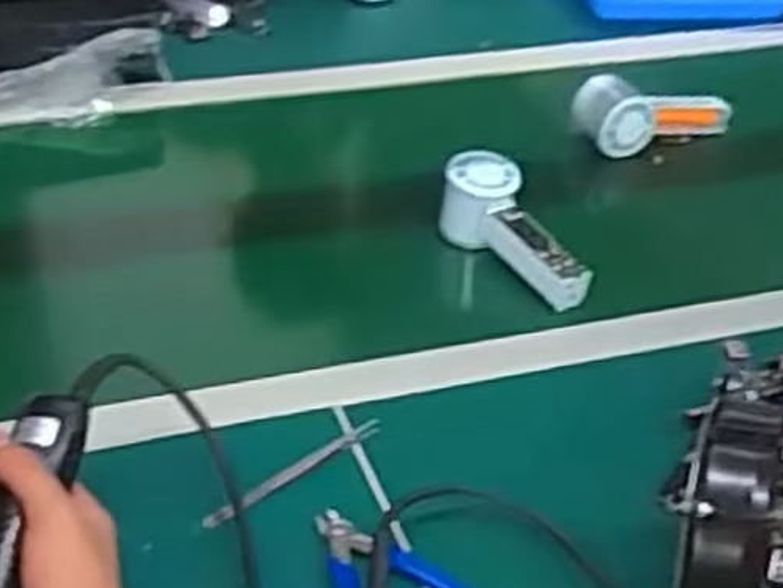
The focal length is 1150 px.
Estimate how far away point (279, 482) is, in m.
0.715
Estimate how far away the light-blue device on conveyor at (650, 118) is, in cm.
107.2
